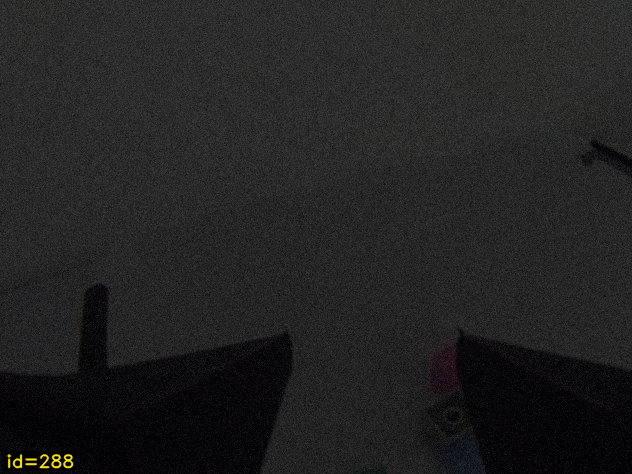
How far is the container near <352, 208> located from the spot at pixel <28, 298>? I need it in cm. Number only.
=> 44.3
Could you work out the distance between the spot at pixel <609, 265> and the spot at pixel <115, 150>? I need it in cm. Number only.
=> 57.3
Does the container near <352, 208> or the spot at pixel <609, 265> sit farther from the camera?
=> container near <352, 208>
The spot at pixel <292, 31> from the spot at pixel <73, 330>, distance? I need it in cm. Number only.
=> 41.0
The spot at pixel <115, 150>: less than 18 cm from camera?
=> No.
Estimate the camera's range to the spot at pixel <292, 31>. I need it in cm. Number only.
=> 43.6
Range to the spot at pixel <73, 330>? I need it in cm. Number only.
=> 38.2
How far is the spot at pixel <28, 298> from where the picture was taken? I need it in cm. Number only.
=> 43.6
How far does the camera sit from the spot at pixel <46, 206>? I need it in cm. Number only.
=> 43.5
